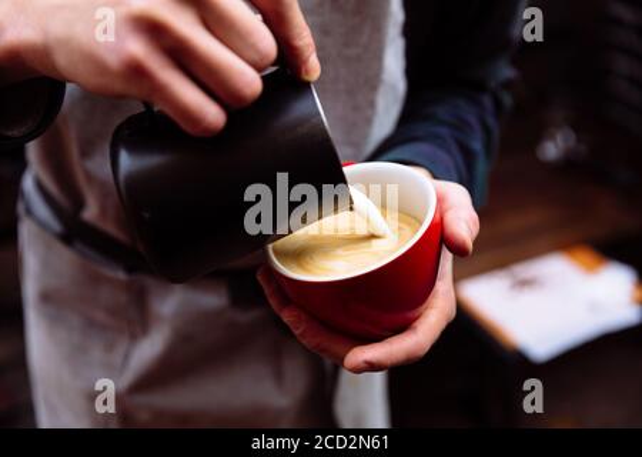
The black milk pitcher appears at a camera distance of 46.4 centimeters.
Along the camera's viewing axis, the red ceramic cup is 51.2 centimeters out.
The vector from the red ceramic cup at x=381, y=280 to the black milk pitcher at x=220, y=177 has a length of 10.4 centimeters.
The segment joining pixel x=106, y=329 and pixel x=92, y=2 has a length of 33.2 centimeters.
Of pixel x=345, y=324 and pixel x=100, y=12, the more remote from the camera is pixel x=345, y=324.
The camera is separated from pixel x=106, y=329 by 72.3 centimeters.
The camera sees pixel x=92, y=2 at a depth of 44.5 centimeters.
